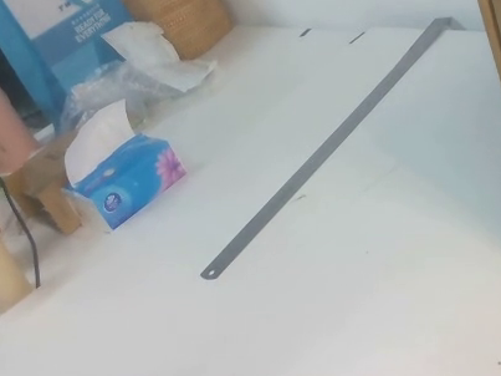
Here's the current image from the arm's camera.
how long is the tissue pack at (143,167) actually, not in the image
Use a full sentence. The physical length of the tissue pack at (143,167) comes to roughly 12.9 cm.
Jaw opening for the tissue pack at (143,167)? Use a full sentence. The real-world width of the tissue pack at (143,167) is close to 8.3 cm.
Tell me the distance between the tissue pack at (143,167) and the metal ruler at (438,26). Use a full sentence. In the real scene, the tissue pack at (143,167) and the metal ruler at (438,26) are separated by 46.3 cm, point to point.
